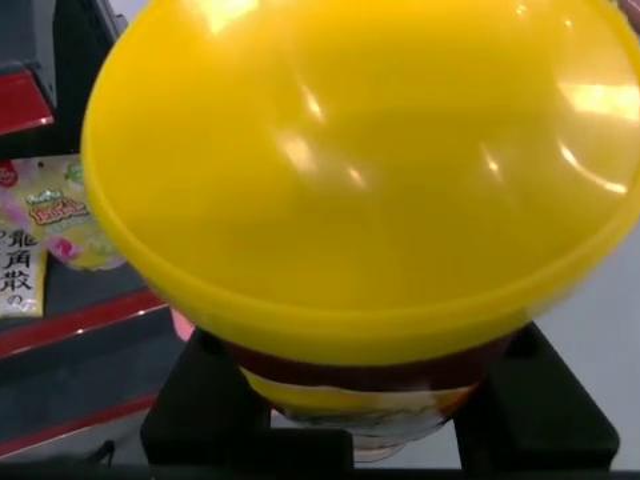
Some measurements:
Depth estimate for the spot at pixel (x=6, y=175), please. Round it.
57cm.
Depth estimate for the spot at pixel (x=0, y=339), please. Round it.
66cm.
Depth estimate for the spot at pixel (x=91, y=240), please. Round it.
65cm.
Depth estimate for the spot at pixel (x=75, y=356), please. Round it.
102cm.
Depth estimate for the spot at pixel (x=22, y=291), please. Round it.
66cm.
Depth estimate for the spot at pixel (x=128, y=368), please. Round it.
102cm.
